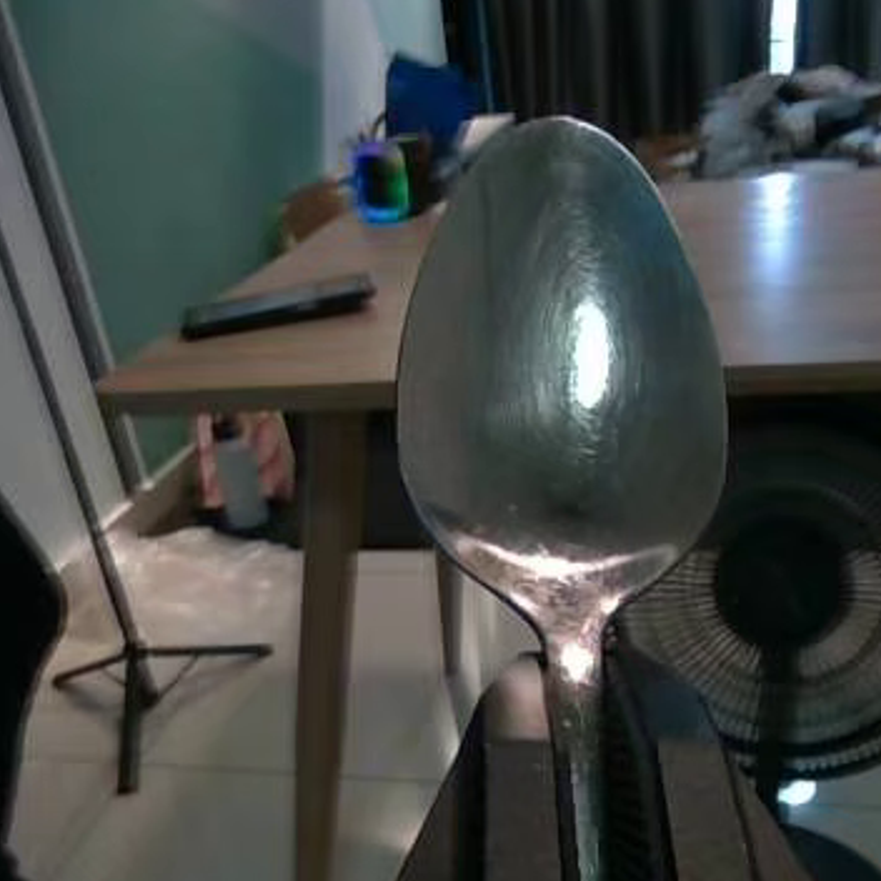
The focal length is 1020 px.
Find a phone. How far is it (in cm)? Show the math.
Location: (344, 294)
Edge pixels: (185, 326), (374, 288)
Size in the image = sqrt((374 - 185)^2 + (326 - 288)^2) = 193 px
True size ≈ 14.5 cm
Distance = focal length * true size / size in the image = 1020 * 14.5 / 193 = 76.6 cm
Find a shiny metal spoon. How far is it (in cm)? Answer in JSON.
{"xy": [561, 386], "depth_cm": 12.2}
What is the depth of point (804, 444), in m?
0.785
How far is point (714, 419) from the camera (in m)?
0.127
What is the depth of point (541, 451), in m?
0.120
